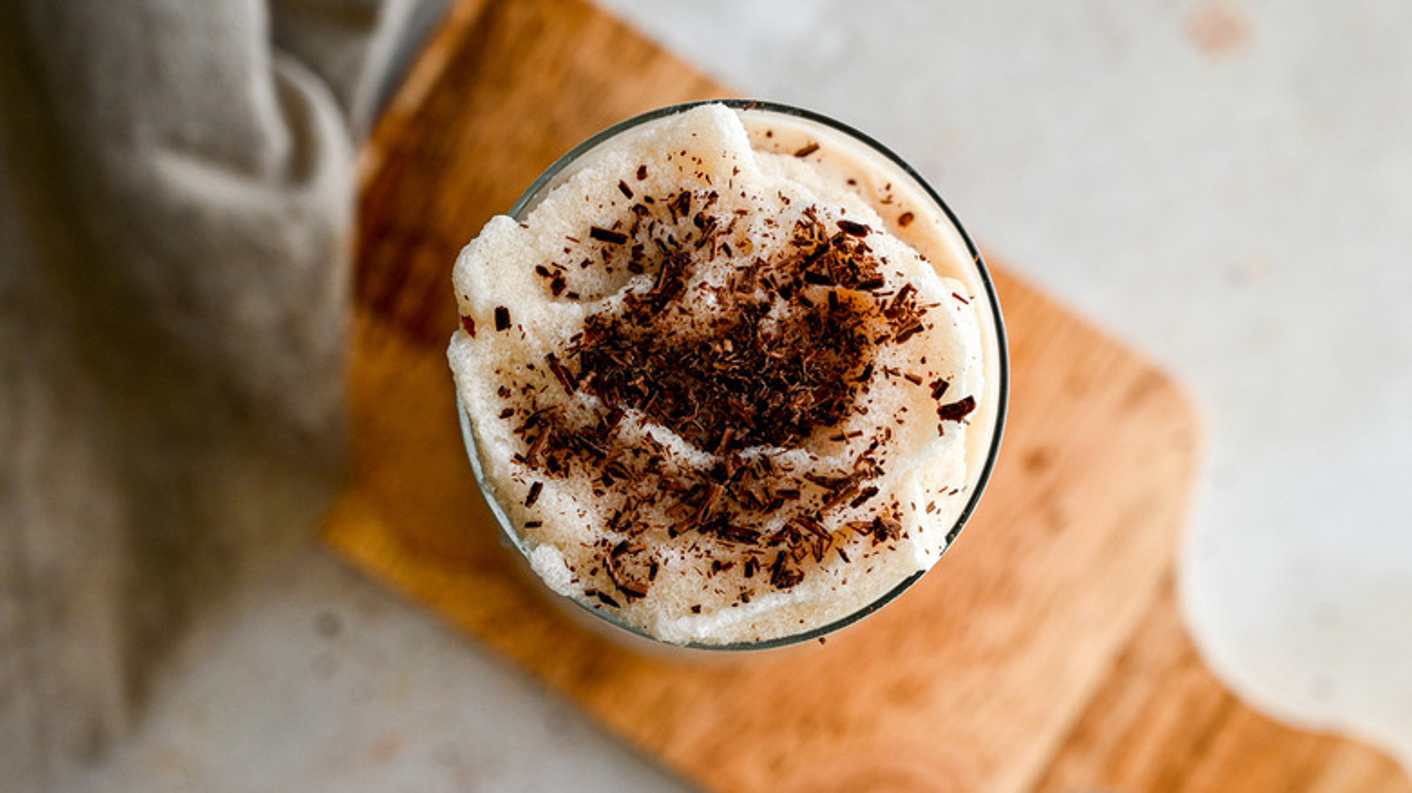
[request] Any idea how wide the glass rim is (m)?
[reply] Around 0.082m
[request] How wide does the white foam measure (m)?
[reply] Around 0.080m
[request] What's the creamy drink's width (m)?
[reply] Around 0.082m
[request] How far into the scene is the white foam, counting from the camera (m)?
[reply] Around 0.270m
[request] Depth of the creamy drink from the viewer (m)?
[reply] Around 0.269m
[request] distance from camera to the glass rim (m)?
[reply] Around 0.283m
